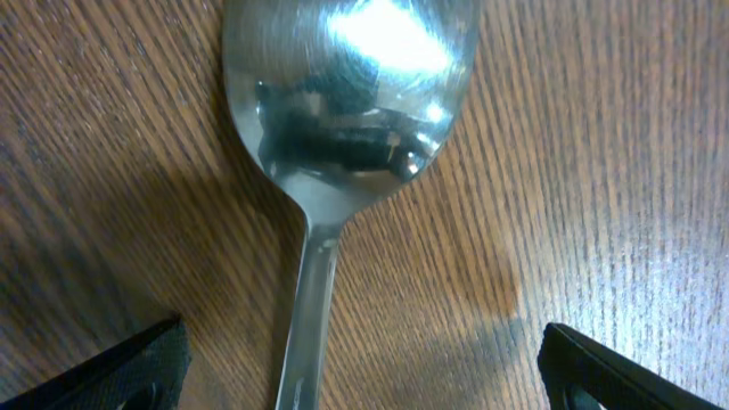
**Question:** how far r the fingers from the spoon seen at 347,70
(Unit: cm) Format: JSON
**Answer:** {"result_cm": 6.6}

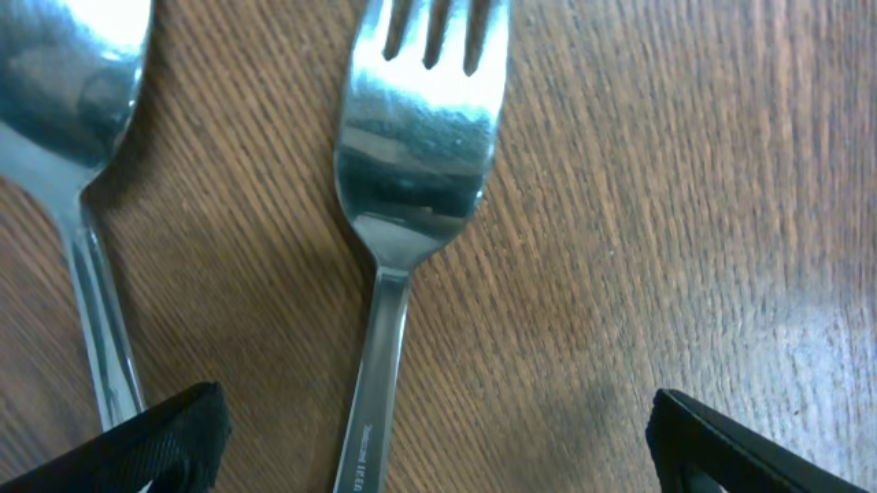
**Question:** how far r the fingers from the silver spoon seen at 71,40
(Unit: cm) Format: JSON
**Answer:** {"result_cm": 9.6}

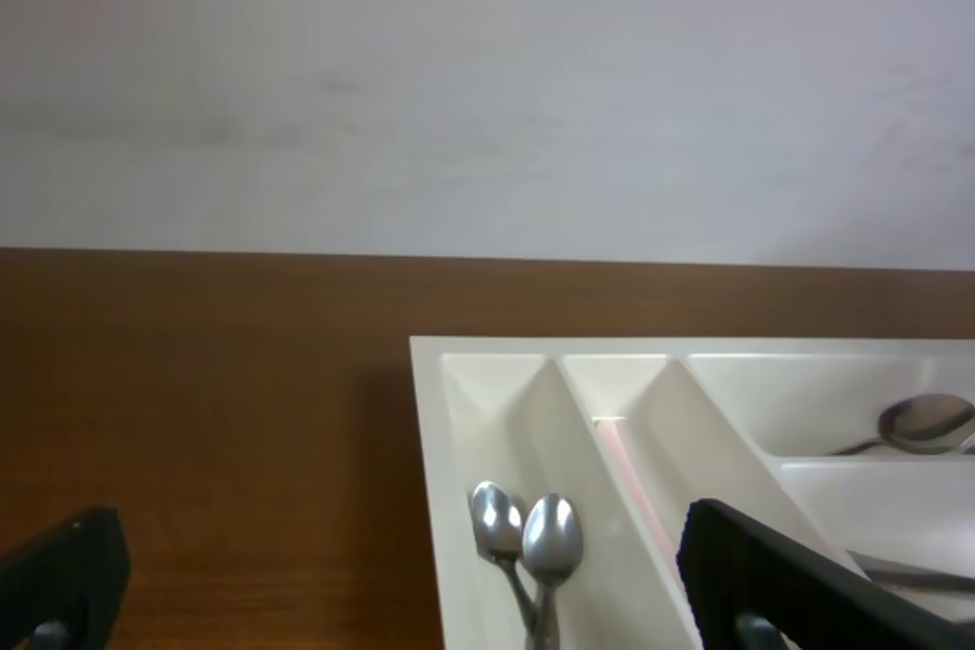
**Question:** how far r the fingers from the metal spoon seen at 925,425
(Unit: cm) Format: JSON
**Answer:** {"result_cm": 43.9}

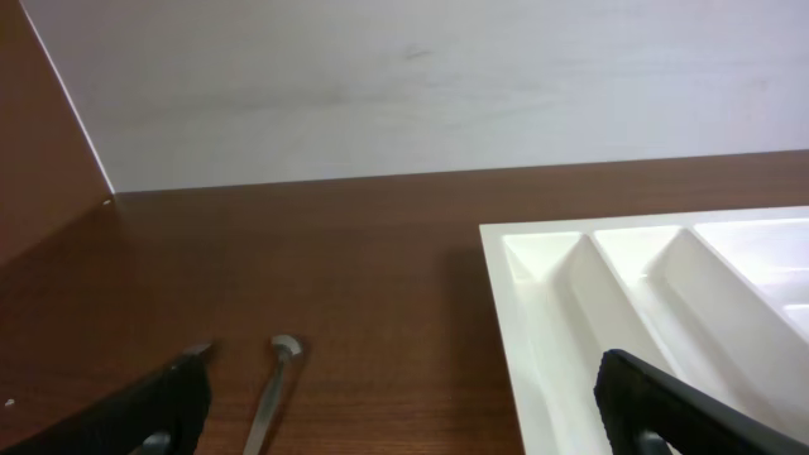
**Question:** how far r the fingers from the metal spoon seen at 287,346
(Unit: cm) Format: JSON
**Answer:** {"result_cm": 26.6}

